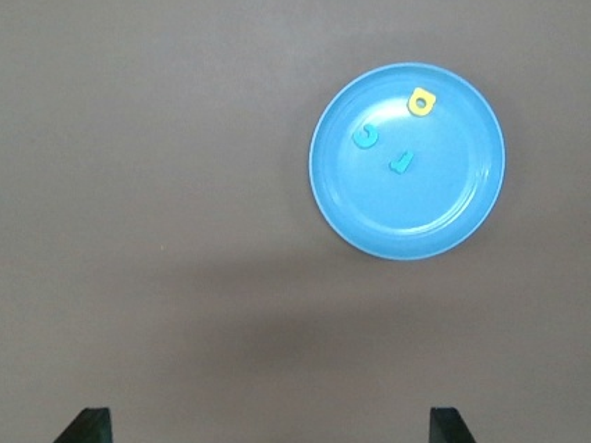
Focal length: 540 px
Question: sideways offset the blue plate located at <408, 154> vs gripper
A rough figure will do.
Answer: Estimate: 11 centimeters to the right.

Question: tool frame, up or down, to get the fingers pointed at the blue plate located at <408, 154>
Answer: Go up.

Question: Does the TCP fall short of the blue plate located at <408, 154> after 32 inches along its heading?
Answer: no

